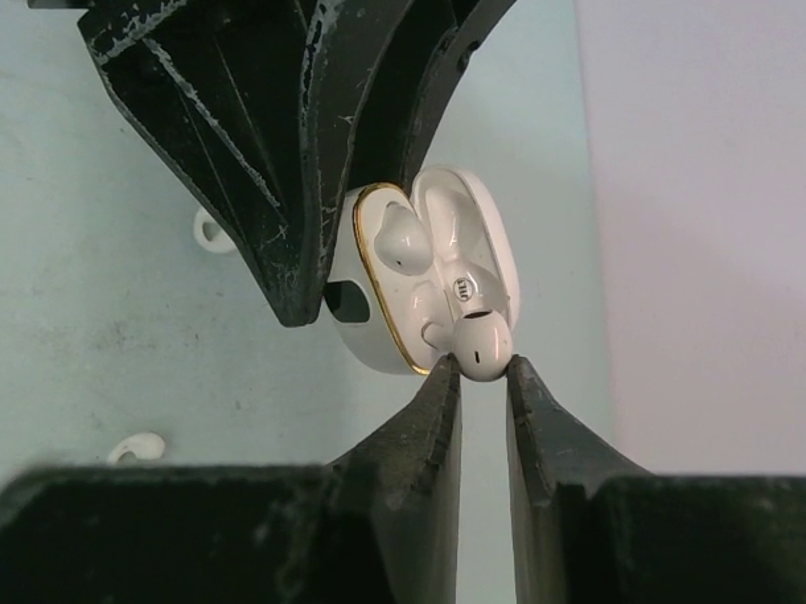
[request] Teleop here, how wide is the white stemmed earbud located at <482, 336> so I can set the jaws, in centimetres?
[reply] About 1.4 centimeters.
